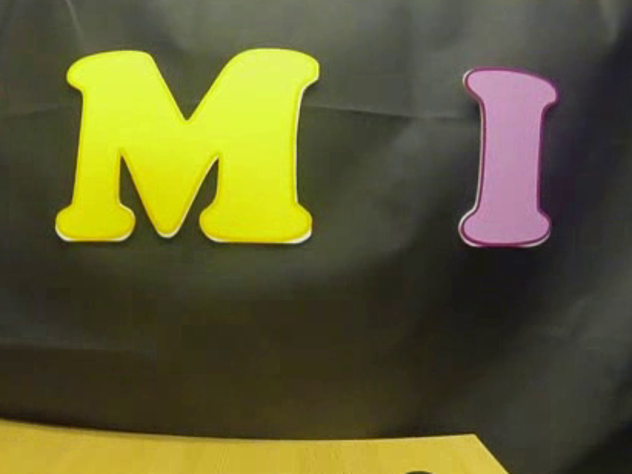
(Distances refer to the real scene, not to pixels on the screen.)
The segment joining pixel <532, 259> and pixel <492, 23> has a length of 45 centimeters.
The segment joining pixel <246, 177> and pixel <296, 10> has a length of 31 centimeters.
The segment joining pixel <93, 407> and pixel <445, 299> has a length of 59 centimeters.
